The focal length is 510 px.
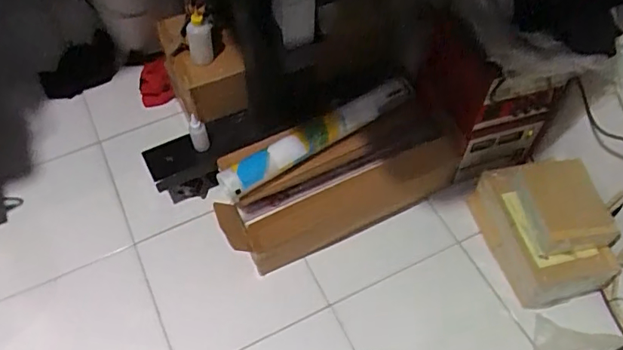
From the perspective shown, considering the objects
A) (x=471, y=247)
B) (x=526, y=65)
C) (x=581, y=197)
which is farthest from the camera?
(x=471, y=247)

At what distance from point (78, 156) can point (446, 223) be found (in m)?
1.028

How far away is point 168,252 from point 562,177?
3.202ft

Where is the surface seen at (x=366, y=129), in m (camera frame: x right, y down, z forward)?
(0.149, -0.123, 1.374)

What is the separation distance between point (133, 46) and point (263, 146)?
1.699 feet

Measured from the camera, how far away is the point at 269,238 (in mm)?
1236

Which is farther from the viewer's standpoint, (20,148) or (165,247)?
(20,148)

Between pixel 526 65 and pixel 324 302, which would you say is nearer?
pixel 526 65

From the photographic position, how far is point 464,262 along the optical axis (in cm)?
131.7

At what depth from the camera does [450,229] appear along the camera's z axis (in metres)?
1.408

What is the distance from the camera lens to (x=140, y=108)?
1.480 metres

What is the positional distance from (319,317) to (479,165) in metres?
0.625

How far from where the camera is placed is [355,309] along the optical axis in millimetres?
1269

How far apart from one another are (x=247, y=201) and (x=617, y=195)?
0.866 meters

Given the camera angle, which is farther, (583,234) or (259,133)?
(259,133)

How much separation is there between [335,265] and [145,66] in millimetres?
775

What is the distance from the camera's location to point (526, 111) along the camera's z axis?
50.54 inches

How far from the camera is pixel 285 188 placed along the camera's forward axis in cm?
125.6

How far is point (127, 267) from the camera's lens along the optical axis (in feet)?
4.179

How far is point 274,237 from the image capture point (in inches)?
48.97

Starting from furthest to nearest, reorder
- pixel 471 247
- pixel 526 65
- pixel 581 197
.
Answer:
pixel 471 247
pixel 581 197
pixel 526 65

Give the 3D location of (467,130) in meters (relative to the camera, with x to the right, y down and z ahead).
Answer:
(0.396, -0.114, 1.295)

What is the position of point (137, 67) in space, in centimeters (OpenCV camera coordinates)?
(-50.8, -31.4, 148.9)
